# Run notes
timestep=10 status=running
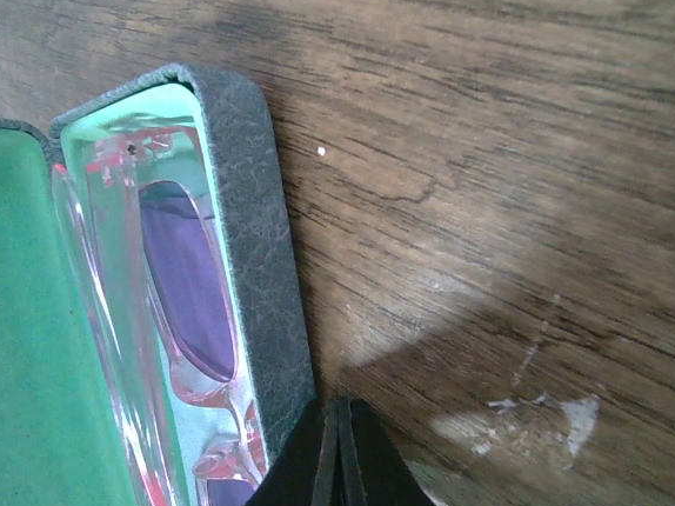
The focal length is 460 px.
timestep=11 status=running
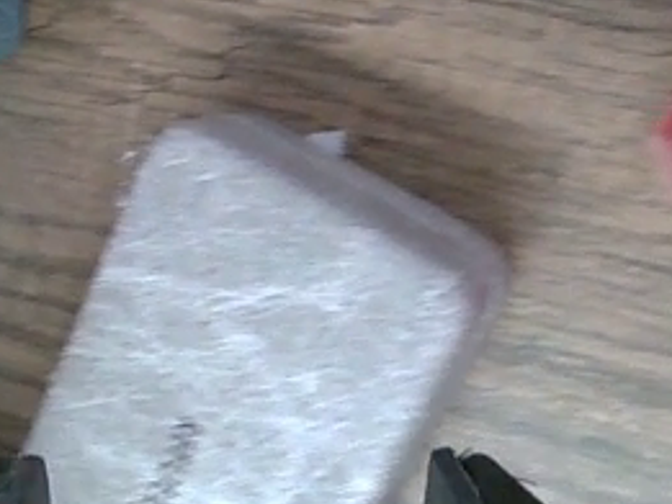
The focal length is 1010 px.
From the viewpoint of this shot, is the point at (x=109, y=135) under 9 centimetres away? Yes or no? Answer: no
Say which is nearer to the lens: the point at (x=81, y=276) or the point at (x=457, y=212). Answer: point at (x=457, y=212)
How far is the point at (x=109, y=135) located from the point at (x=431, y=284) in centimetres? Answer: 9.1
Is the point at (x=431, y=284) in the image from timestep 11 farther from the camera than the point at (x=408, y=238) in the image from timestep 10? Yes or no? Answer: yes
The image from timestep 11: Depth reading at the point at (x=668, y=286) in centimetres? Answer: 19.0
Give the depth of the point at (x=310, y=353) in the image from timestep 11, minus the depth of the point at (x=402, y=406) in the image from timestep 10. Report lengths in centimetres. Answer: 8.8
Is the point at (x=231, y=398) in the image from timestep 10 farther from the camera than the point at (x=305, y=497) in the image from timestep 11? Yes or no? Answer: no
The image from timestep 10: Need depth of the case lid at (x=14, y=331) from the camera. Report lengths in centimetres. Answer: 11.6
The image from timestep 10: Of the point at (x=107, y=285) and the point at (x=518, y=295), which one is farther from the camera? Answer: point at (x=107, y=285)
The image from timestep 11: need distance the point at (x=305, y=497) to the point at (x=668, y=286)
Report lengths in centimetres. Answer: 7.5
